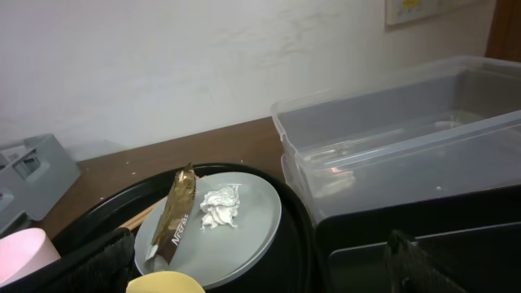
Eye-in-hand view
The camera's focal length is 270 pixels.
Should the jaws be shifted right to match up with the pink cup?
no
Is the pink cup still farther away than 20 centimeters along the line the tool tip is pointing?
no
